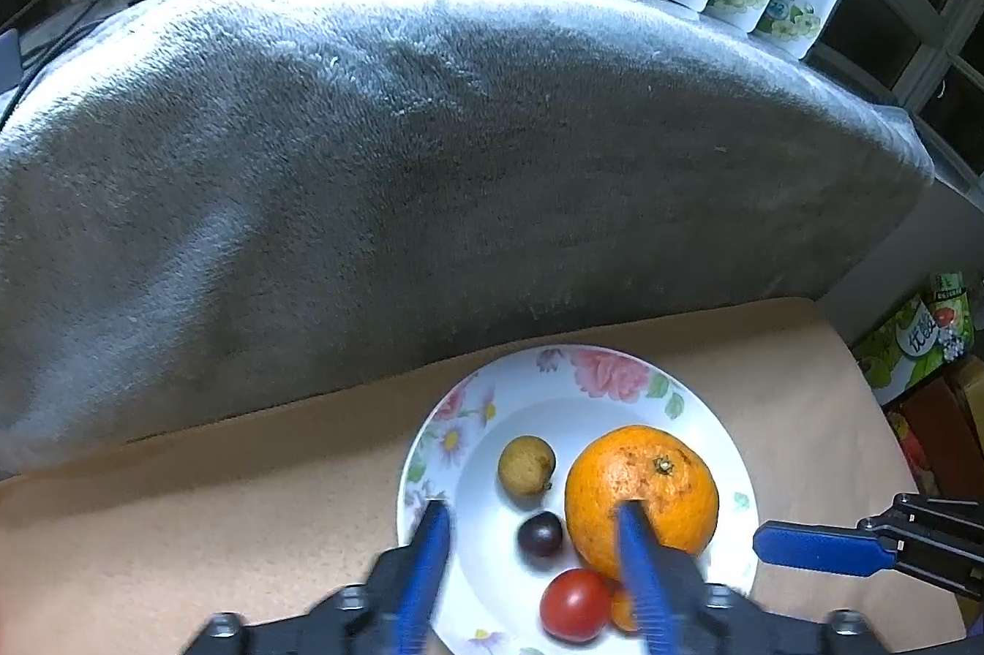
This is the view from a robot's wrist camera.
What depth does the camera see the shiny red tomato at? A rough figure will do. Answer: Close to 0.17 m.
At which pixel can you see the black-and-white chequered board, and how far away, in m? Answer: This photo doesn't show any black-and-white chequered board.
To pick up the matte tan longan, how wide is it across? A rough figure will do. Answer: The matte tan longan: about 0.03 m.
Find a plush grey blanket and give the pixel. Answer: x=396, y=166
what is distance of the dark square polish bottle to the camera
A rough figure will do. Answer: I can't answer that: there isn't a dark square polish bottle in the photo.
